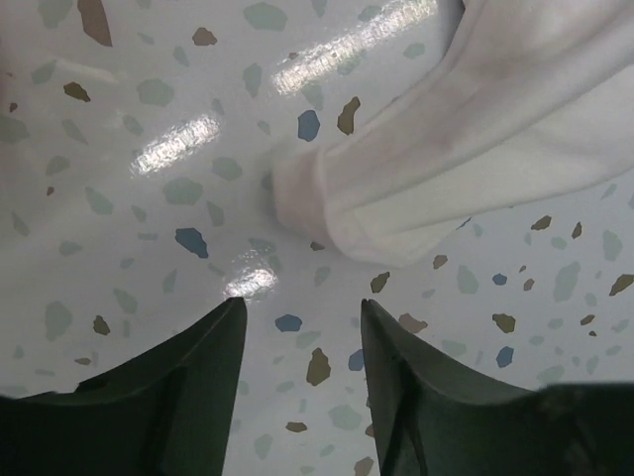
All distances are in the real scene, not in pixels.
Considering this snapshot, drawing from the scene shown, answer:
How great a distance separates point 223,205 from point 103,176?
2.46 inches

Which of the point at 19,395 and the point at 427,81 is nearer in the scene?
the point at 427,81

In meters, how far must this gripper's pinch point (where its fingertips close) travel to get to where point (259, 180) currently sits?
0.086

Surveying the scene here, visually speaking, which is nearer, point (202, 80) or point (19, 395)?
point (202, 80)

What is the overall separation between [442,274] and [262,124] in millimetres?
136

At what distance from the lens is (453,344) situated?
0.249m

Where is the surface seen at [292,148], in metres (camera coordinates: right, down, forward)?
(-0.016, -0.049, 0.205)

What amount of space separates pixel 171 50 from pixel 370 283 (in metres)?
0.162

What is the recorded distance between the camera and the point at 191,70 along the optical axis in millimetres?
190

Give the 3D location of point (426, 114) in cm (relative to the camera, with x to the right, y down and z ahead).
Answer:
(5.6, -6.8, 20.7)

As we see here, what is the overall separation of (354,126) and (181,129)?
0.293 ft

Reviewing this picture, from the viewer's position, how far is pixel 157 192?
0.668 ft

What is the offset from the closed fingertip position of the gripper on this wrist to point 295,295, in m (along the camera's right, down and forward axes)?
(-0.008, 0.007, 0.080)

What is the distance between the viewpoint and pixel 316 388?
24.7 centimetres

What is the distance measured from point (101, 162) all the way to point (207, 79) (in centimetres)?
6.9

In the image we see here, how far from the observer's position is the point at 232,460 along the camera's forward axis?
0.836 ft

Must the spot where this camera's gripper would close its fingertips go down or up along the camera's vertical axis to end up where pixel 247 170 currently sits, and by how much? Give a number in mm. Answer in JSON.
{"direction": "up", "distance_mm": 62}

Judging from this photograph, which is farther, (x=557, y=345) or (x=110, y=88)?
(x=557, y=345)

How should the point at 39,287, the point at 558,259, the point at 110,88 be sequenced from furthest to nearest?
1. the point at 558,259
2. the point at 39,287
3. the point at 110,88

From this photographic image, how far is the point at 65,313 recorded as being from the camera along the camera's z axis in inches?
8.49

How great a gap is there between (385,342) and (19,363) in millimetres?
232

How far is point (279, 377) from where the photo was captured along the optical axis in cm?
24.2

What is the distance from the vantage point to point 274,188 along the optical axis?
0.687ft

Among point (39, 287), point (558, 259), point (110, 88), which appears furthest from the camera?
point (558, 259)

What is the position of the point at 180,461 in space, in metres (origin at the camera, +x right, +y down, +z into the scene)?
(-0.029, 0.044, 0.077)

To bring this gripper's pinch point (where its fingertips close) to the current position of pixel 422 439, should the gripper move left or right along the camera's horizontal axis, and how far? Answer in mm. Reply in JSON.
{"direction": "right", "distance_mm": 24}

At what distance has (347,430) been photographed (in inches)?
10.18
